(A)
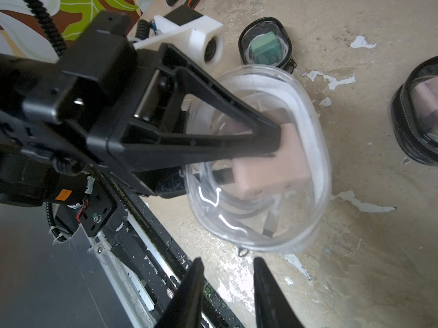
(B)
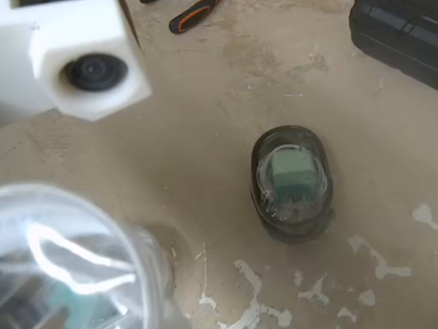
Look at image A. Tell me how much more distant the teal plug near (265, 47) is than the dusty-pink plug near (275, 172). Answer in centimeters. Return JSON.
{"value_cm": 18.1}

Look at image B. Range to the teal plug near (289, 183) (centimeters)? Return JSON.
{"value_cm": 38.8}

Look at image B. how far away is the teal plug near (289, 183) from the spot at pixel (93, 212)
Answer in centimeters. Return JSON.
{"value_cm": 29.1}

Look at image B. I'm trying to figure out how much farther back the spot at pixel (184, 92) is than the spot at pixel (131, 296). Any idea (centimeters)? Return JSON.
{"value_cm": 41.0}

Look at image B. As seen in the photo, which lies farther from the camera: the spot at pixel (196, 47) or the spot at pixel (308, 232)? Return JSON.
{"value": "spot at pixel (196, 47)"}

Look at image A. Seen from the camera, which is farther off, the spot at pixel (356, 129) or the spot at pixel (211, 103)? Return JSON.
{"value": "spot at pixel (356, 129)"}

